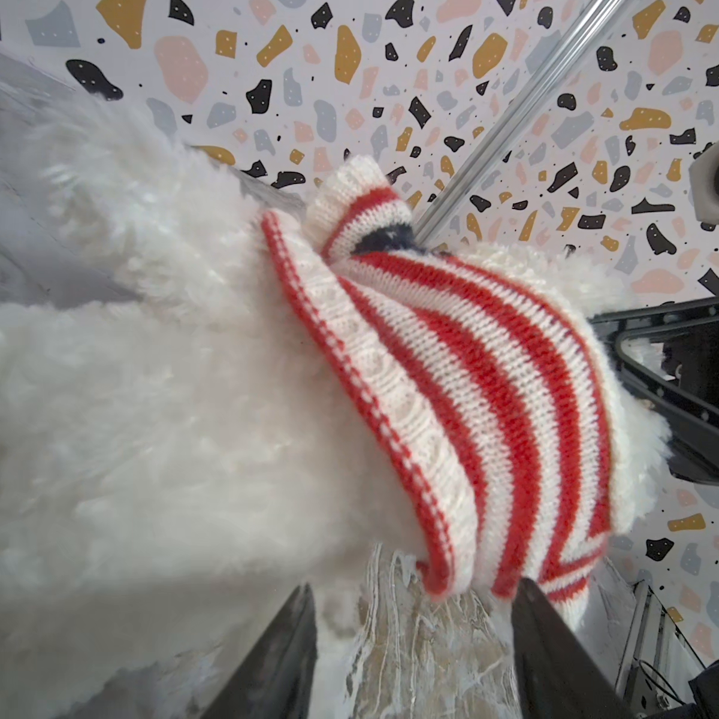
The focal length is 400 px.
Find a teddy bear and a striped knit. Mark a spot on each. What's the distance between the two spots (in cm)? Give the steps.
Teddy bear: at (111, 470), depth ≈ 9.4 cm
Striped knit: at (474, 375), depth ≈ 10.3 cm
Offset across the image ≈ 8.8 cm
Depth offset = 10.3 - 9.4 = 0.9 cm
Distance = sqrt(offset across the image^2 + depth offset^2) = sqrt(8.8^2 + 0.9^2) = 8.8 cm
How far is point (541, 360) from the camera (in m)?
0.106
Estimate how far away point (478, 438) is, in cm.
10.2
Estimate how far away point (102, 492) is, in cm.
9.3
